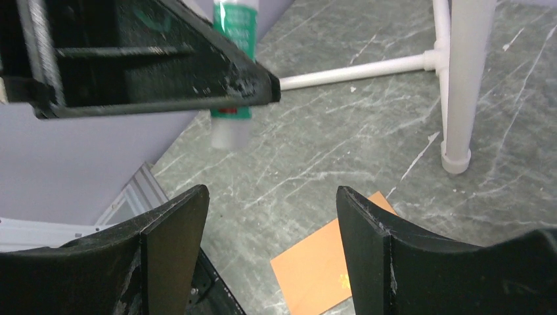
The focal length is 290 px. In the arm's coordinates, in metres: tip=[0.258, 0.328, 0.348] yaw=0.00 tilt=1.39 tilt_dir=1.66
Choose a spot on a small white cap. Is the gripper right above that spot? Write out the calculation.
Small white cap: at (228, 129)
Going straight down, the gripper lands at: (384, 267)
Gap right in the picture ≈ -0.001 m
Gap up in the picture ≈ 0.016 m
Picture right, in the arm's axes = (cos(yaw), sin(yaw)) = (cos(0.00), sin(0.00)) = (1.000, 0.000)
Picture up, in the arm's axes = (-sin(yaw), cos(yaw)) = (0.000, 1.000)
Move = gap right × picture right + gap up × picture up = -0.001 × (1.000, 0.000) + 0.016 × (0.000, 1.000) = (-0.001, 0.016) m
Goal = tip + move = (0.258, 0.328) + (-0.001, 0.016) = (0.257, 0.344) m
Length of the move = √((-0.001)² + 0.016²) = 0.016 m
Lined up (within 0.02 m)? 0.016 < 0.02, so yes
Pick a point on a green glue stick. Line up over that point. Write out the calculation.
Green glue stick: at (234, 13)
Going straight down, the gripper lands at: (384, 267)
Gap right in the picture ≈ 0.017 m (measured parallel to the ground, though from here the point appears left of the landing spot)
Gap up in the picture ≈ 0.052 m
Picture right, in the arm's axes = (cos(yaw), sin(yaw)) = (cos(0.00), sin(0.00)) = (1.000, 0.000)
Picture up, in the arm's axes = (-sin(yaw), cos(yaw)) = (0.000, 1.000)
Move = gap right × picture right + gap up × picture up = 0.017 × (1.000, 0.000) + 0.052 × (0.000, 1.000) = (0.017, 0.052) m
Goal = tip + move = (0.258, 0.328) + (0.017, 0.052) = (0.275, 0.380) m
Length of the move = √(0.017² + 0.052²) = 0.055 m
Lined up before moving (within 0.02 m)? 0.055 ≥ 0.02, so no
